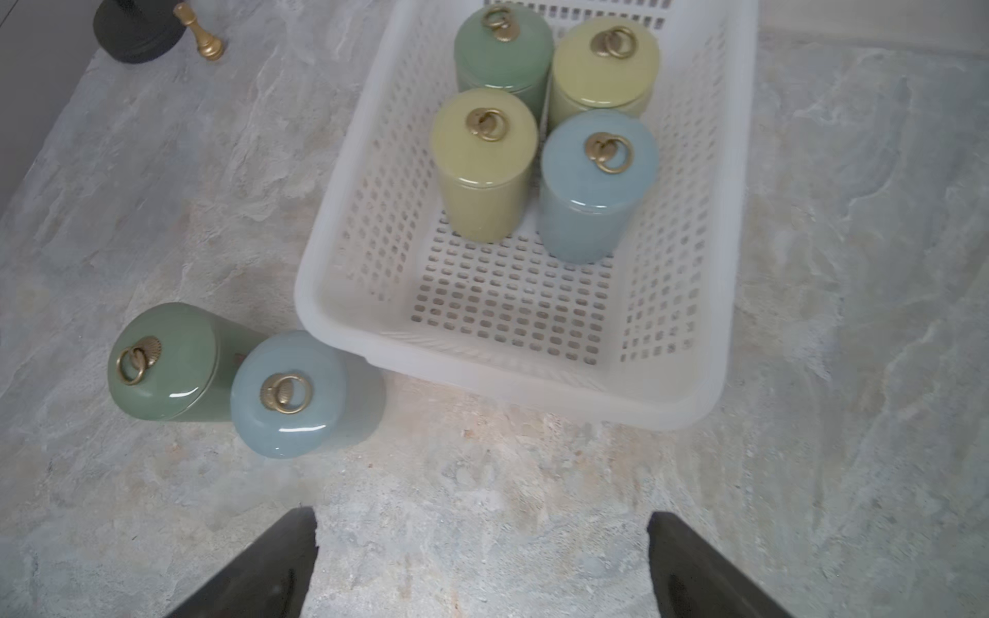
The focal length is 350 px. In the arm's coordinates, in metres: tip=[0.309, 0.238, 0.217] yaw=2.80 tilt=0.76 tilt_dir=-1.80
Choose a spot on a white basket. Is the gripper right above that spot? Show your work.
White basket: pixel (508, 384)
Where the gripper would land: (506, 466)
Error right in the image ≈ 0.005 m
Error up in the image ≈ 0.049 m
Image right, in the arm's axes = (cos(yaw), sin(yaw)) = (cos(2.80), sin(2.80)) = (-0.942, 0.335)
Image up, in the arm's axes = (-sin(yaw), cos(yaw)) = (-0.335, -0.942)
Move = error right × image right + error up × image up = 0.005 × (-0.942, 0.335) + 0.049 × (-0.335, -0.942) = (-0.021, -0.044) m
Target = tip + move = (0.309, 0.238) + (-0.021, -0.044) = (0.288, 0.194) m
Distance to move = √((-0.021)² + (-0.044)²) = 0.049 m
Lined up (within 0.02 m)? 0.049 ≥ 0.02, so no
